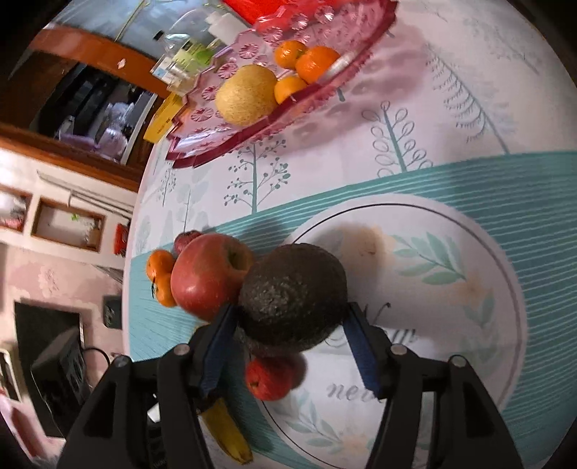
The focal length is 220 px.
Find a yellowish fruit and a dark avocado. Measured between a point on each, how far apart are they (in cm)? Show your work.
Yellowish fruit: at (245, 98), depth ≈ 16.1 cm
Dark avocado: at (293, 292), depth ≈ 9.5 cm
Gap in the image plane ≈ 15.8 cm
Depth gap = 16.1 − 9.5 = 6.6 cm
Straight-line distance = √(gap in the image plane² + depth gap²) = √(15.8² + 6.6²) = 17.1 cm
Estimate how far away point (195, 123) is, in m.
0.217
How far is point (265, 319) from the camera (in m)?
0.096
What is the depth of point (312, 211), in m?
0.158
